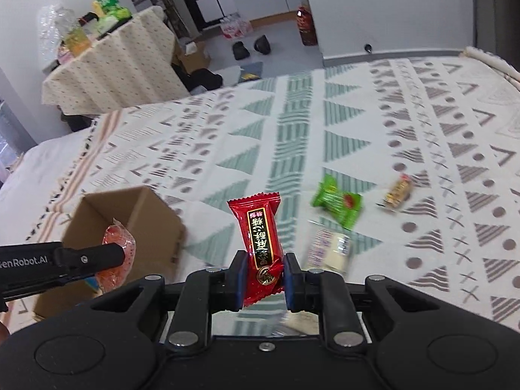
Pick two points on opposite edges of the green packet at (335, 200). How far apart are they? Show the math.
Real span ≈ 5.8 cm
Edge pixels: (318, 188), (358, 216)
Span in pixels = √((358 − 318)² + (216 − 188)²) = 49 px
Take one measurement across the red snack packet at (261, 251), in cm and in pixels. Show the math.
Real span ≈ 5.2 cm
Edge pixels: (253, 195), (268, 295)
Span in pixels = √((268 − 253)² + (295 − 195)²) = 101 px
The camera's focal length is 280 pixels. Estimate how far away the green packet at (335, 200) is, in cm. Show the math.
Distance = focal length × real span ÷ span in pixels = 280 × 5.8 ÷ 49 = 33.1 cm
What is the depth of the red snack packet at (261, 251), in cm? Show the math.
Distance = focal length × real span ÷ span in pixels = 280 × 5.2 ÷ 101 = 14.4 cm
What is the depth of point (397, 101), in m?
0.43
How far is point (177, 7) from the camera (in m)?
2.76
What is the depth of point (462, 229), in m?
0.26
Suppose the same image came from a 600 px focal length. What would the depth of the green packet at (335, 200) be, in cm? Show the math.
Distance = focal length × real span ÷ span in pixels = 600 × 5.8 ÷ 49 = 71.0 cm
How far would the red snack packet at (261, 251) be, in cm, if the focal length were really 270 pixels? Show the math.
Distance = focal length × real span ÷ span in pixels = 270 × 5.2 ÷ 101 = 13.9 cm
